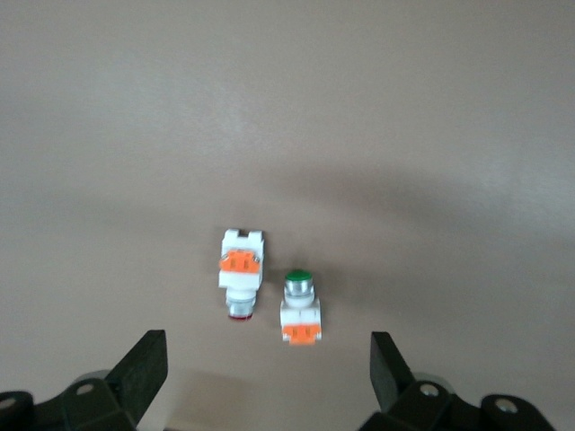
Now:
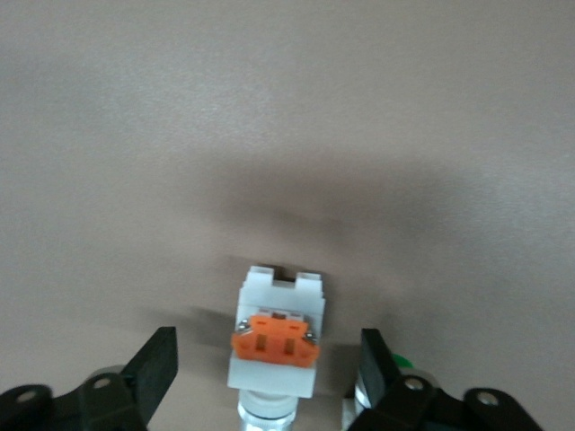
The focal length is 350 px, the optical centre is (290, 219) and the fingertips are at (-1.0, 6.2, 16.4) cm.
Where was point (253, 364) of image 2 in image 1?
[230, 273]
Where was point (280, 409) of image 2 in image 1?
[246, 294]
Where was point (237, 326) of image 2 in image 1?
[222, 257]
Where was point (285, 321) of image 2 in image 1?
[243, 252]
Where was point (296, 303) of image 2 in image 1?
[249, 245]
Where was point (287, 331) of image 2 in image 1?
[244, 257]
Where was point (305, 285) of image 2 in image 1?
[253, 236]
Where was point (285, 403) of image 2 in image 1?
[248, 291]
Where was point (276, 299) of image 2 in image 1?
[239, 243]
